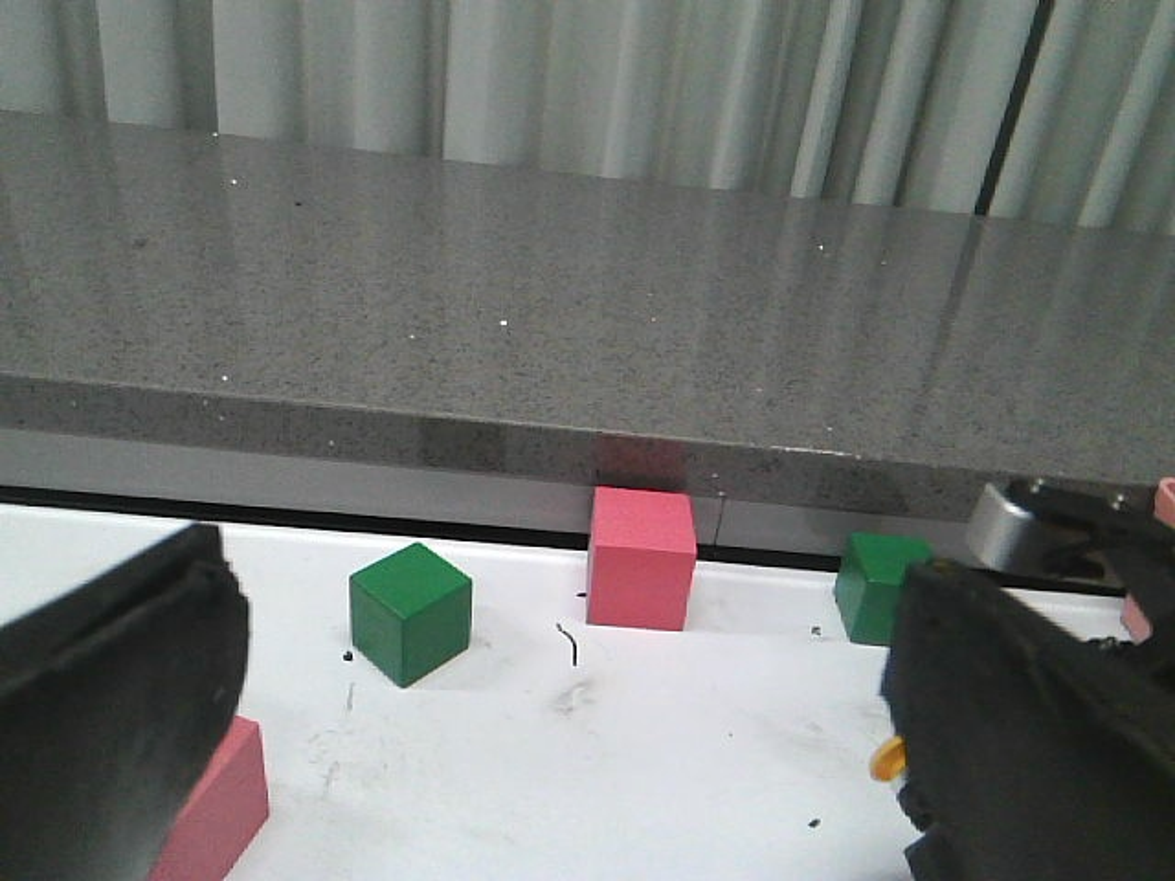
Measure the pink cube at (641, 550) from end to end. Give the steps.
Physical span ≈ 8.3 cm
Edges: (635, 627), (647, 490)
Span in pixels = sqrt((647 - 635)^2 + (627 - 490)^2) = 138 px
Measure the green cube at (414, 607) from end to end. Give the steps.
Physical span ≈ 7.4 cm
Edges: (354, 645), (467, 576)
Span in pixels = sqrt((467 - 354)^2 + (645 - 576)^2) = 132 px
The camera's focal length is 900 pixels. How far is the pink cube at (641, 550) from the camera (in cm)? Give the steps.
Depth = focal length * physical span / span in pixels = 900 * 8.3 / 138 = 54.1 cm
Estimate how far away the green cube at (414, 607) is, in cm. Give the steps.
Depth = focal length * physical span / span in pixels = 900 * 7.4 / 132 = 50.5 cm
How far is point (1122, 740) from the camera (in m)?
0.067
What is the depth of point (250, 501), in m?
0.598
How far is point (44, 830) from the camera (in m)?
0.068
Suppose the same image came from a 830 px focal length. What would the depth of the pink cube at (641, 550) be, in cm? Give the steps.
Depth = focal length * physical span / span in pixels = 830 * 8.3 / 138 = 49.9 cm
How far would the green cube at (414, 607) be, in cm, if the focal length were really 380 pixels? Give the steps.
Depth = focal length * physical span / span in pixels = 380 * 7.4 / 132 = 21.3 cm
